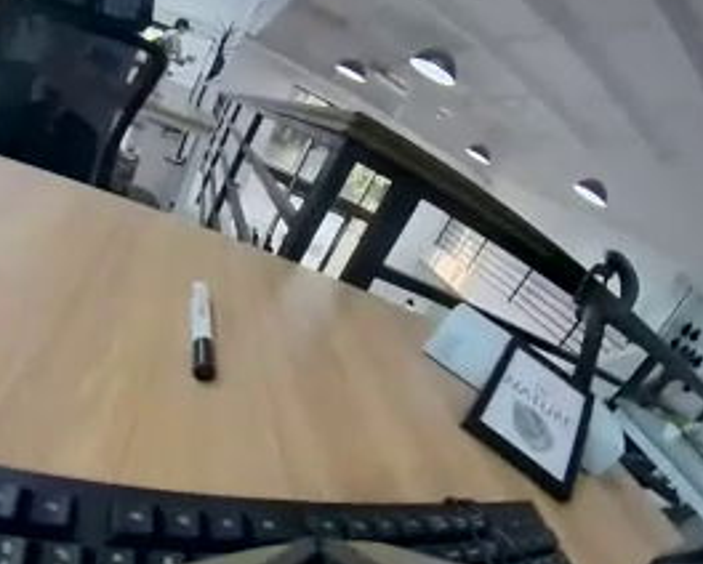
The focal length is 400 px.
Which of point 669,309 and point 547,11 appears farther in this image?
point 669,309

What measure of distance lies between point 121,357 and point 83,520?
0.486ft

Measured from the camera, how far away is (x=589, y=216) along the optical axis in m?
6.107

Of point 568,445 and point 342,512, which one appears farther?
point 568,445

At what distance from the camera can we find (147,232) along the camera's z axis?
45.5 centimetres

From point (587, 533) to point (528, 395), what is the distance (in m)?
0.182

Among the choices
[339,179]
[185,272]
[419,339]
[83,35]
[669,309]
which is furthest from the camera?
[669,309]

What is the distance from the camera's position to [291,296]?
50.3 centimetres

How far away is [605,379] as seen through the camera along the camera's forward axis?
134.6cm

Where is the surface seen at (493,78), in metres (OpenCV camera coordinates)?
(2.123, -3.049, 5.678)

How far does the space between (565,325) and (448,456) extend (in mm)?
6619

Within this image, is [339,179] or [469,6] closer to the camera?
[339,179]

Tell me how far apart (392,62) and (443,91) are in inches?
40.59

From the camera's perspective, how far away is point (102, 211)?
441 millimetres

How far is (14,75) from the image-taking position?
0.825m

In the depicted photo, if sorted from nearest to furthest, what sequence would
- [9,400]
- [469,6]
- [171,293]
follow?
1. [9,400]
2. [171,293]
3. [469,6]

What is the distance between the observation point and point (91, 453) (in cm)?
16.8

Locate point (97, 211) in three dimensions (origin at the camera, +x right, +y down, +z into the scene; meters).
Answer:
(-0.304, -0.094, 0.432)

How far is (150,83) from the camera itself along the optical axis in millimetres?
1057

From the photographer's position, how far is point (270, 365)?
1.095 ft

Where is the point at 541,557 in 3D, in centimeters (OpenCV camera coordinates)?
(13.5, 18.2, 22.3)

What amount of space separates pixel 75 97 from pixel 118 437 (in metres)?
1.164

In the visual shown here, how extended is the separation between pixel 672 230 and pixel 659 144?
1205mm
